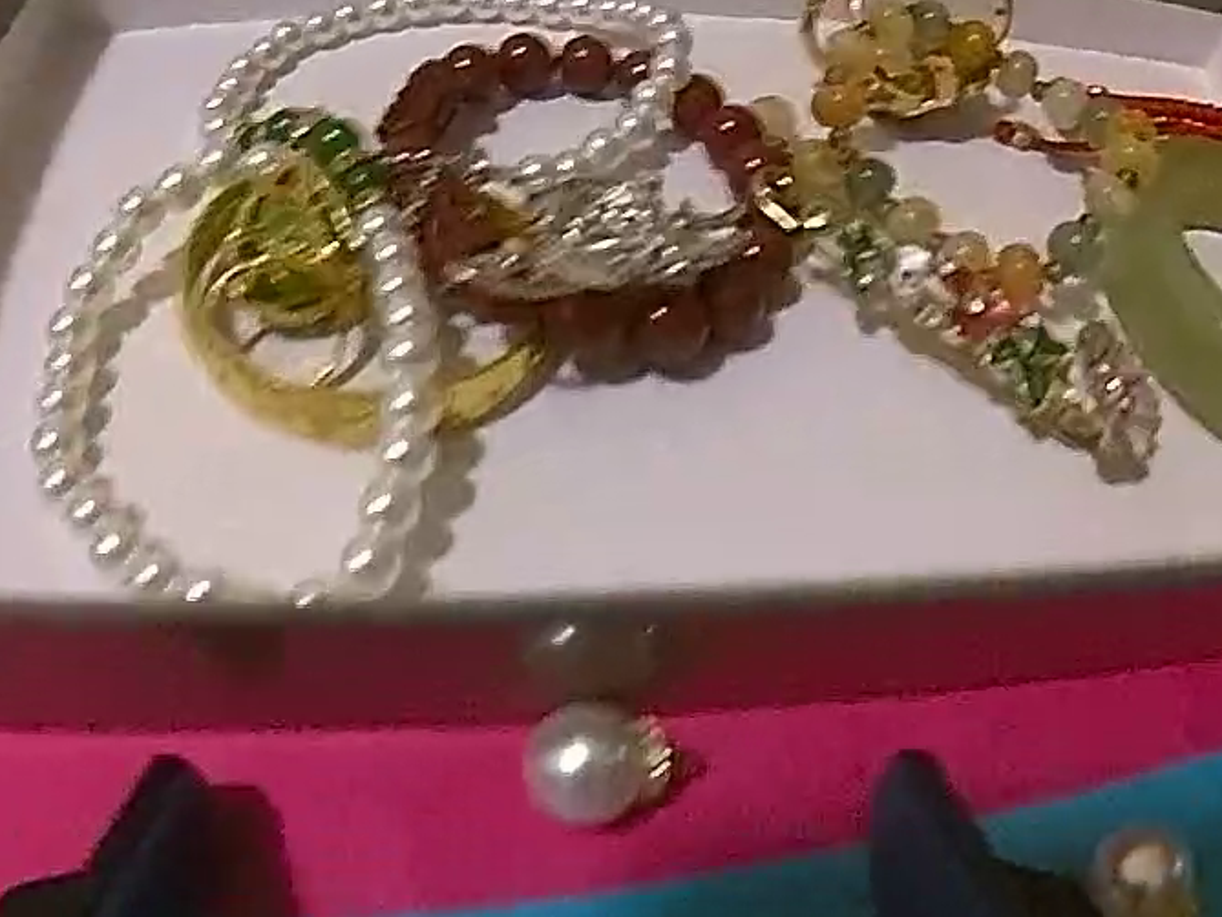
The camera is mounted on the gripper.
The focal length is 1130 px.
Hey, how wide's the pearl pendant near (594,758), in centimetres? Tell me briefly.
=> A gripper closing on the pearl pendant near (594,758) needs an opening of about 1.7 centimetres.
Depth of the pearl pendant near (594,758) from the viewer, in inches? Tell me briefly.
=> The range from the camera to the pearl pendant near (594,758) is 4.7 inches.
